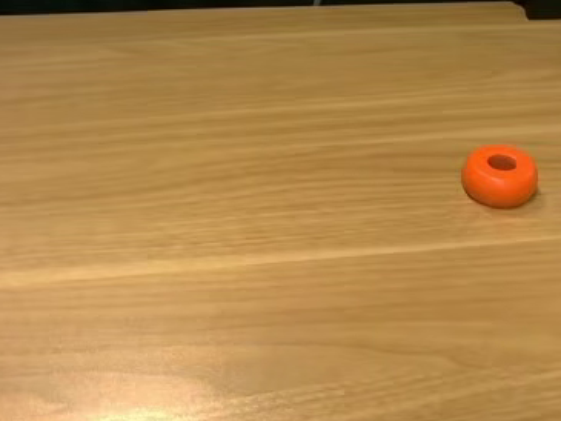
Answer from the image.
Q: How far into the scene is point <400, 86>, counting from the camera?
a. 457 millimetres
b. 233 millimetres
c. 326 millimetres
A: a
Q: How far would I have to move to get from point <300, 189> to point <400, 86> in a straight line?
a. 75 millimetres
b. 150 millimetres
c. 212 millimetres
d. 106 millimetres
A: b
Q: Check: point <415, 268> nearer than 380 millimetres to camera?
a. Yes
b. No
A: a
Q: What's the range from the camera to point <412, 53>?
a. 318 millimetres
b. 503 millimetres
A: b
